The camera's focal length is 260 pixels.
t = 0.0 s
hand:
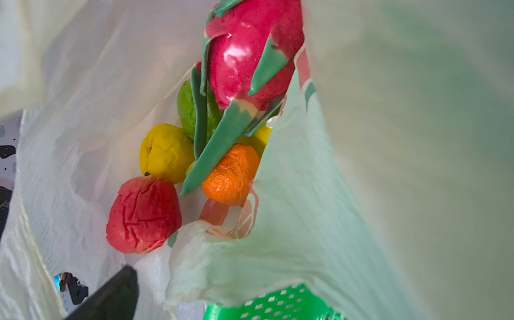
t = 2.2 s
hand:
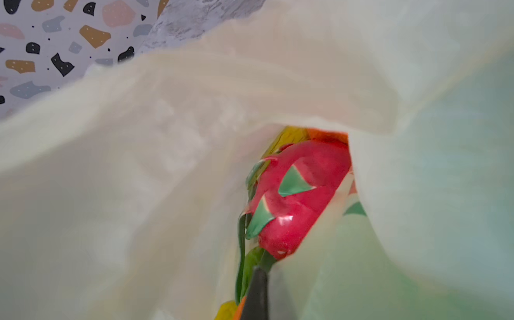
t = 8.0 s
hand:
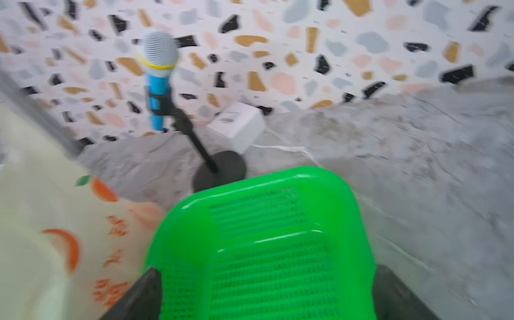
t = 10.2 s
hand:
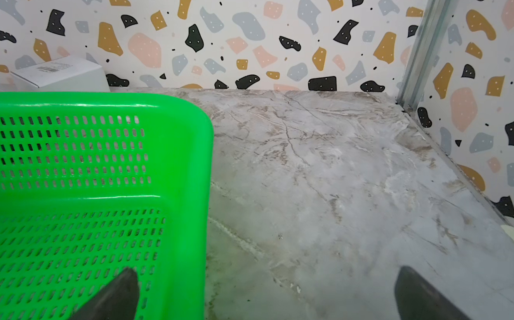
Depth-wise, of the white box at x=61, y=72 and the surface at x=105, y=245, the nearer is the surface at x=105, y=245.
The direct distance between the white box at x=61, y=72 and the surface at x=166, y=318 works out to 42.4 cm.
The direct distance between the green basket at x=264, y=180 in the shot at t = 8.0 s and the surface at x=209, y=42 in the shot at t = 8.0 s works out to 32.2 cm.
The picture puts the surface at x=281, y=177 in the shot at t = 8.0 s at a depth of 35.4 cm.
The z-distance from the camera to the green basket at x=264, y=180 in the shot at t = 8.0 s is 36.1 cm.
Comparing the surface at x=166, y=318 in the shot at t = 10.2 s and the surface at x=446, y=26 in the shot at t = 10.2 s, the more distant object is the surface at x=446, y=26 in the shot at t = 10.2 s.
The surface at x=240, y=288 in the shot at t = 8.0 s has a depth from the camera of 38.1 cm.
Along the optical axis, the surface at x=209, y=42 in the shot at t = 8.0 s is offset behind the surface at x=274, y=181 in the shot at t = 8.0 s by 17.0 cm.
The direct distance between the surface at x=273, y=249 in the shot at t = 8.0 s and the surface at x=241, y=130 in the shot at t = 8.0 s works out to 23.1 cm.
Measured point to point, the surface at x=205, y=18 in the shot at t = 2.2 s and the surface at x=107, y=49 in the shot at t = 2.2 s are 26.1 cm apart.
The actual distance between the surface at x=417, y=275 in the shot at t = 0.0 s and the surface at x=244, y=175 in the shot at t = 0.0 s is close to 12.2 cm.
